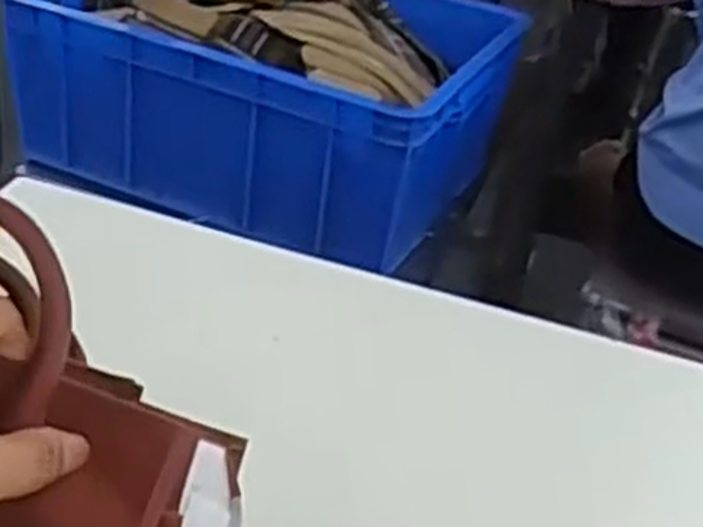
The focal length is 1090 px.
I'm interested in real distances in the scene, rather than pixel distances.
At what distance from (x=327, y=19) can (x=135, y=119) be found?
0.24m

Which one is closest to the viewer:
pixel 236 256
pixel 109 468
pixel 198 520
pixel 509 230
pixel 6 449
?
pixel 6 449

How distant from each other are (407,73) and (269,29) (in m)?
0.17

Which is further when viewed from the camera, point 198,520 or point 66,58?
point 66,58

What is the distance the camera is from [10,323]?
36.9cm

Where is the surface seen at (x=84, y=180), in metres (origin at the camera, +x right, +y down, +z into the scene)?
(-0.304, -0.095, 1.230)

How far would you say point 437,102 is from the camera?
112.0 centimetres

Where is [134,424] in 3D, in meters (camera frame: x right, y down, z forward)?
(-0.079, 0.059, 0.391)

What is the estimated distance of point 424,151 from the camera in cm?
111.8

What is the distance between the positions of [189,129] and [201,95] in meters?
0.04

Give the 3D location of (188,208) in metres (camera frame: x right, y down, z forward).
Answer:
(-0.181, -0.062, 1.206)

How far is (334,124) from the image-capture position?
1.08 m

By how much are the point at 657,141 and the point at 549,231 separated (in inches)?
31.13

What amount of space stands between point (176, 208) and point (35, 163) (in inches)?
7.50

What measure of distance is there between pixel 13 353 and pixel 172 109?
81.1 centimetres

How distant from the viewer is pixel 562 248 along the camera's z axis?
1929 millimetres

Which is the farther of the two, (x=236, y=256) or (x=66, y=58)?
(x=66, y=58)

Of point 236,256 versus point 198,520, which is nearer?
point 198,520

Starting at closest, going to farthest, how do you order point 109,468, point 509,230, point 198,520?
point 109,468 → point 198,520 → point 509,230

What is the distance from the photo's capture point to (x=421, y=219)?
3.904 ft

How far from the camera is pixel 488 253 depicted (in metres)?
2.01

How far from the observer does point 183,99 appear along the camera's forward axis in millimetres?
1144

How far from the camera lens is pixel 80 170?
4.058 ft
